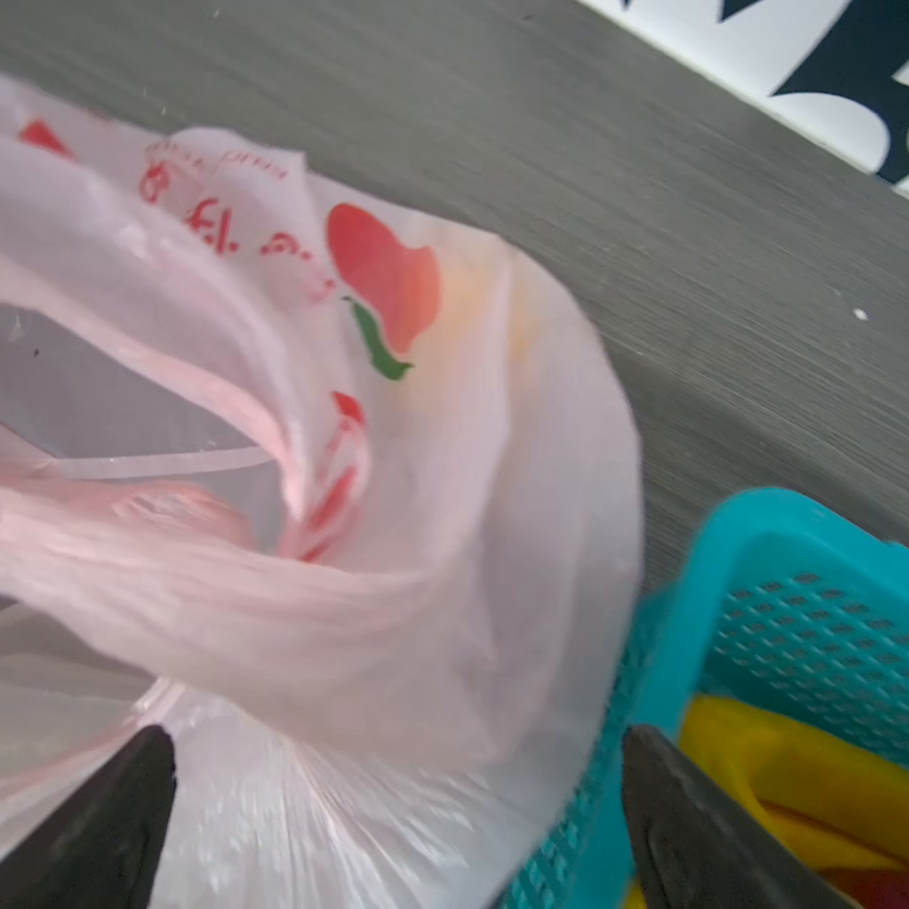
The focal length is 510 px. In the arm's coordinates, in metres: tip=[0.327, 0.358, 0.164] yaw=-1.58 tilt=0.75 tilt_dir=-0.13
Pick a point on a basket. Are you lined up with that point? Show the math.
Basket: at (886, 551)
Spot straight below the gripper: (363, 665)
Error right in the image ≈ 0.173 m
Error up in the image ≈ 0.040 m
Image right, in the arm's axes = (cos(yaw), sin(yaw)) = (cos(-1.58), sin(-1.58)) = (-0.009, -1.000)
Image up, in the arm's axes = (-sin(yaw), cos(yaw)) = (1.000, -0.009)
Move = error right · image right + error up · image up = 0.173 · (-0.009, -1.000) + 0.040 · (1.000, -0.009) = (0.038, -0.173) m
New position = tip + move = (0.327, 0.358) + (0.038, -0.173) = (0.365, 0.185) m
Distance to move = √(0.038² + (-0.173)²) = 0.177 m
Lined up (within 0.02 m)? 0.177 ≥ 0.02, so no
